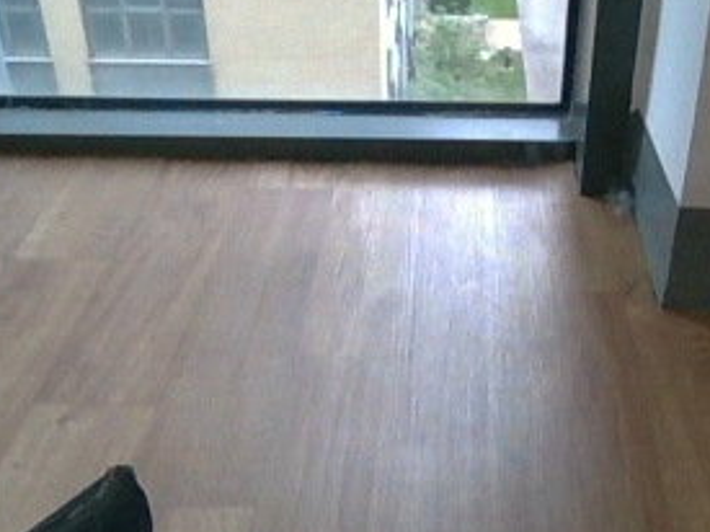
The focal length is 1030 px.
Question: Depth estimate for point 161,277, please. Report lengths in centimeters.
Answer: Approx. 112.8 cm

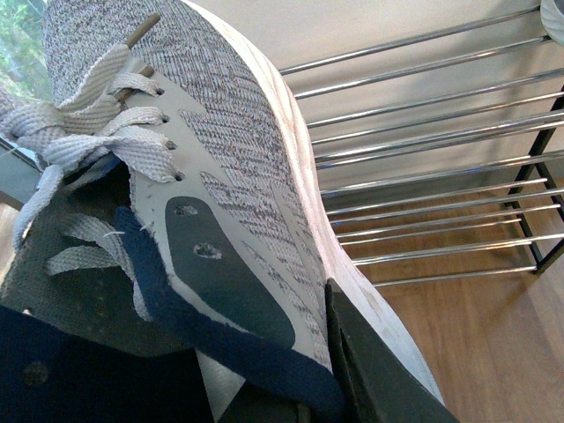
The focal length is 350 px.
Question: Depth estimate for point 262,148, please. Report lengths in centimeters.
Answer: Approx. 10.4 cm

